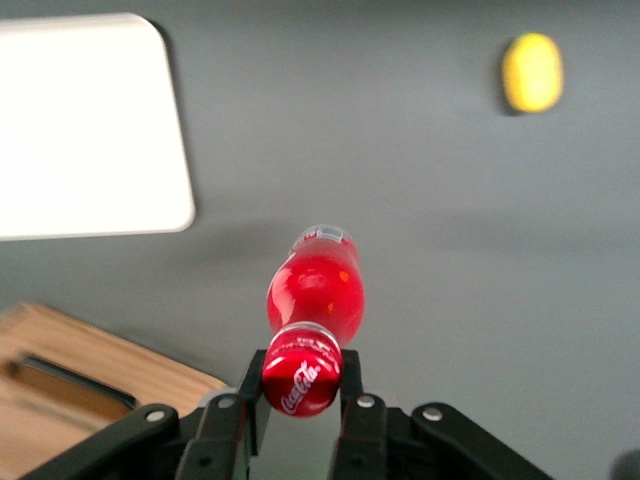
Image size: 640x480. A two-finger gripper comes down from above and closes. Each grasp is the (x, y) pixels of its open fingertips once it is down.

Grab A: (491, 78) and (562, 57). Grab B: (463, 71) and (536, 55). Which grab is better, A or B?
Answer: A

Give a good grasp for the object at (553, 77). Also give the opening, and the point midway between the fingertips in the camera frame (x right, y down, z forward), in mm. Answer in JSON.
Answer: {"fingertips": [[525, 32], [525, 114]], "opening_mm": 90, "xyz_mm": [234, -193, 445]}

